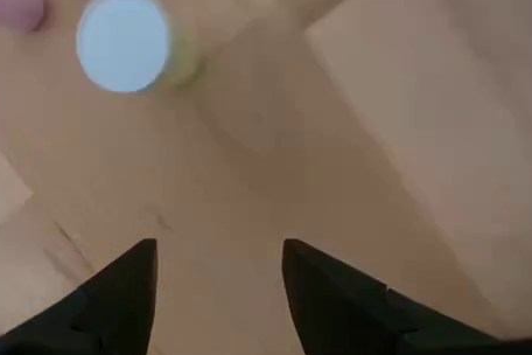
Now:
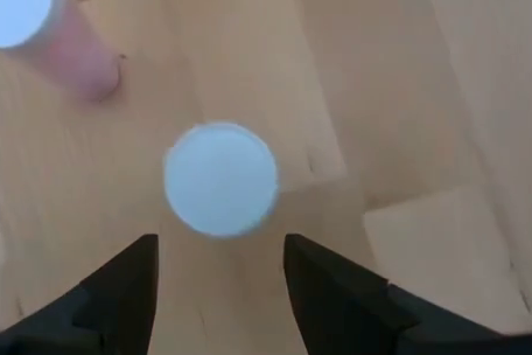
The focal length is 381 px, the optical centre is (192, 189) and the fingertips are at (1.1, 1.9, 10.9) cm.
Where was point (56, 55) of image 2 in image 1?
out of view
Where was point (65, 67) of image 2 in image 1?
out of view
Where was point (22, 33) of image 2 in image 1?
out of view
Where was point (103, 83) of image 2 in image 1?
[34, 10]
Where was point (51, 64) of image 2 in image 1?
out of view
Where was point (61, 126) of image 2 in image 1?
[20, 65]
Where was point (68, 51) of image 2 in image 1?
out of view
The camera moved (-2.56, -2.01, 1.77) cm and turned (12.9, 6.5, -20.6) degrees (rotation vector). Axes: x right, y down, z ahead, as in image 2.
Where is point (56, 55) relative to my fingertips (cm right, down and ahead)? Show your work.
Same point in image 1: out of view, so can't triangulate
Depth: about 10.8 cm
Right of the camera = (x - centre x) * depth / focal length = (56 - 192) * 10.8 / 381 = -3.9 cm
Down from the camera = (y - centre y) * depth / focal length = (55 - 189) * 10.8 / 381 = -3.8 cm
Offset = (right, down, depth) - fingertips = (-3.9, -3.8, 10.8) - (1.1, 1.9, 10.9) = (-5.0, -5.7, -0.1) cm
Between the fingers? no
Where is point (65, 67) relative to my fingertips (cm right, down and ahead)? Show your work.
Same point in image 1: out of view, so can't triangulate
Depth: about 11.7 cm
Right of the camera = (x - centre x) * depth / focal length = (65 - 192) * 11.7 / 381 = -3.9 cm
Down from the camera = (y - centre y) * depth / focal length = (67 - 189) * 11.7 / 381 = -3.7 cm
Offset = (right, down, depth) - fingertips = (-3.9, -3.7, 11.7) - (1.1, 1.9, 10.9) = (-5.0, -5.6, 0.8) cm
Between the fingers? no
